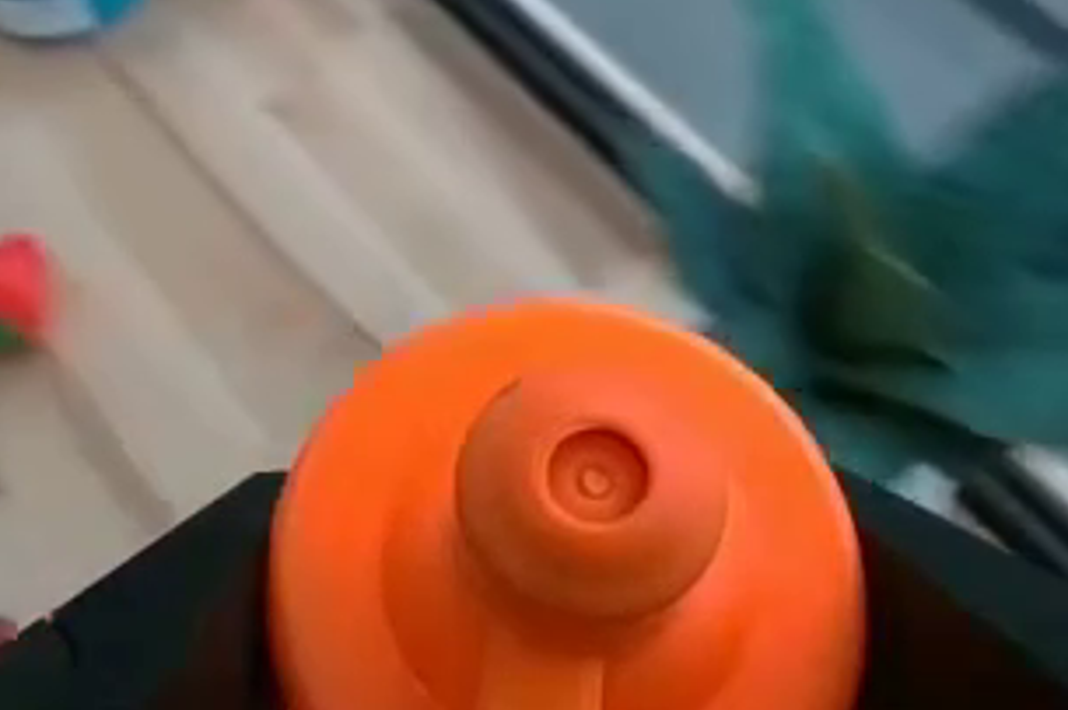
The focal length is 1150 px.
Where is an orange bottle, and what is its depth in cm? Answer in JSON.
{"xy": [572, 571], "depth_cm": 7.3}
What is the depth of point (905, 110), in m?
1.582
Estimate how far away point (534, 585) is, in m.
0.074
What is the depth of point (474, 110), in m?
0.507
